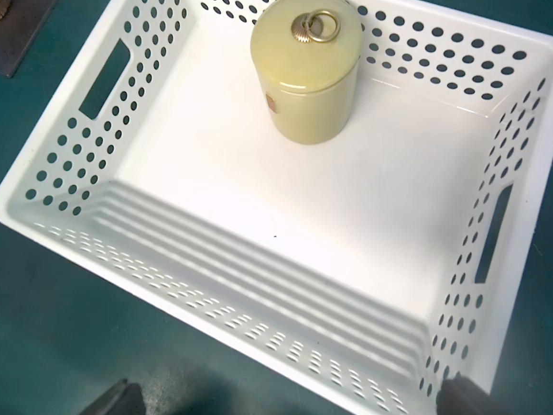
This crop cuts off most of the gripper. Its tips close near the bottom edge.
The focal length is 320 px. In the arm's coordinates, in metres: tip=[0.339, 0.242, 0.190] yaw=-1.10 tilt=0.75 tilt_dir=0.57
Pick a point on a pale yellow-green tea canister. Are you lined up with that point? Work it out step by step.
Pale yellow-green tea canister: at (305, 43)
Going straight down, the gripper lands at: (300, 369)
Offset right in the image ≈ 0.005 m
Offset up in the image ≈ 0.196 m
Image right, in the arm's axes = (cos(yaw), sin(yaw)) = (cos(-1.10), sin(-1.10)) = (0.454, -0.891)
Image up, in the arm's axes = (-sin(yaw), cos(yaw)) = (0.891, 0.454)
Move = offset right * image right + offset up * image up = 0.005 * (0.454, -0.891) + 0.196 * (0.891, 0.454) = (0.177, 0.085) m
Target = tip + move = (0.339, 0.242) + (0.177, 0.085) = (0.516, 0.327) m
Length of the move = sqrt(0.177^2 + 0.085^2) = 0.196 m
Lined up (within 0.02 m)? 0.196 >= 0.02, so no
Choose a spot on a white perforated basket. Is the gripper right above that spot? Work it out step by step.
White perforated basket: at (340, 255)
Going straight down, the gripper lands at: (300, 369)
Offset right in the image ≈ 0.031 m
Offset up in the image ≈ 0.077 m
Image right, in the arm's axes = (cos(yaw), sin(yaw)) = (cos(-1.10), sin(-1.10)) = (0.454, -0.891)
Image up, in the arm's axes = (-sin(yaw), cos(yaw)) = (0.891, 0.454)
Move = offset right * image right + offset up * image up = 0.031 * (0.454, -0.891) + 0.077 * (0.891, 0.454) = (0.083, 0.007) m
Target = tip + move = (0.339, 0.242) + (0.083, 0.007) = (0.422, 0.249) m
Length of the move = sqrt(0.083^2 + 0.007^2) = 0.083 m
Lined up (within 0.02 m)? 0.083 >= 0.02, so no
